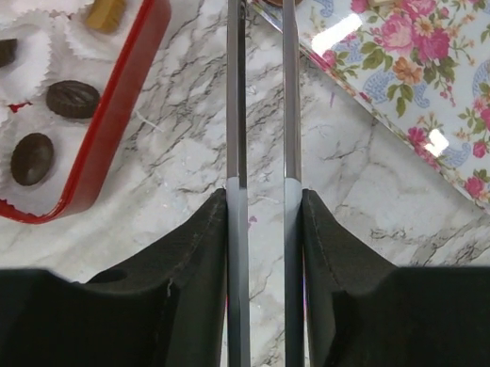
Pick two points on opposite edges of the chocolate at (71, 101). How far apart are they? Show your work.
Actual span ≈ 2.6 cm
Endpoints: (68, 118), (77, 81)
Span in the image = sqrt((77 - 68)^2 + (118 - 81)^2) = 38 px
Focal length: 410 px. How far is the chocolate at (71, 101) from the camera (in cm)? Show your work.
Distance from the camera = focal length * actual span / span in the image = 410 * 2.6 / 38 = 28.1 cm
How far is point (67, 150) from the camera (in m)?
0.292
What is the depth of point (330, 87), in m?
0.325
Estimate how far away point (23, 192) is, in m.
0.279
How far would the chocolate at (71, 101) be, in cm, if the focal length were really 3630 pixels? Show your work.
Distance from the camera = focal length * actual span / span in the image = 3630 * 2.6 / 38 = 248.4 cm
